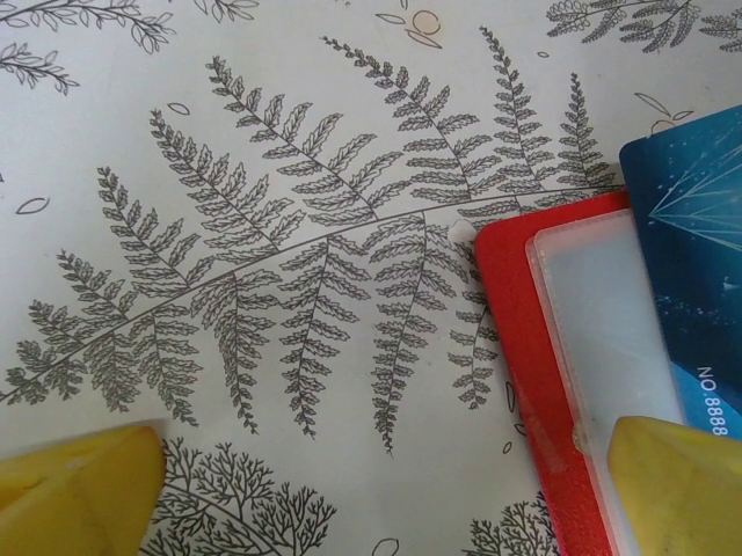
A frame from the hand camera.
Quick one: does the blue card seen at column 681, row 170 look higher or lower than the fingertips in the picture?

In the picture, the blue card seen at column 681, row 170 appears higher than the fingertips.

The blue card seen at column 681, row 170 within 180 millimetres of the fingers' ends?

yes

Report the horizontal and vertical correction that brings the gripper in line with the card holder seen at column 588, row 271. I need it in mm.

Translate 49 millimetres to the right and 26 millimetres up.

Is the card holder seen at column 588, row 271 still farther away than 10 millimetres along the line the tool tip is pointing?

yes

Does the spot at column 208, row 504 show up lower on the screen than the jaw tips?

Yes.

